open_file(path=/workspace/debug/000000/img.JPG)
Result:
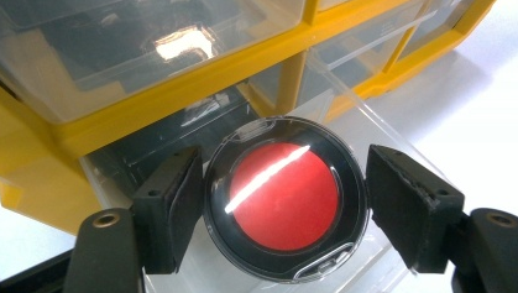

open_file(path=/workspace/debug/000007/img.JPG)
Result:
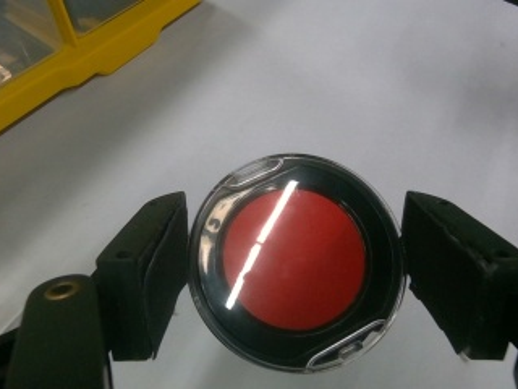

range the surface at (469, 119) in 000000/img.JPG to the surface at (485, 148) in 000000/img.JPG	3.2 cm
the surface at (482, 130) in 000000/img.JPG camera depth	25.7 cm
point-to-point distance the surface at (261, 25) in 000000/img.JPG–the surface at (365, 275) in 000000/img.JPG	17.5 cm
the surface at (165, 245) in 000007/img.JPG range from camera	7.8 cm
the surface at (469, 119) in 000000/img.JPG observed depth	26.2 cm
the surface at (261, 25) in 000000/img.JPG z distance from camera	11.7 cm
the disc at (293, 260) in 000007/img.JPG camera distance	8.5 cm
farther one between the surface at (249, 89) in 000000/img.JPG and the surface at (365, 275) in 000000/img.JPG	The surface at (249, 89) in 000000/img.JPG
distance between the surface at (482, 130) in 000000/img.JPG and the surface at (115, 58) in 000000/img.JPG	31.3 cm
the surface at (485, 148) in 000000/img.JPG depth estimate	24.7 cm
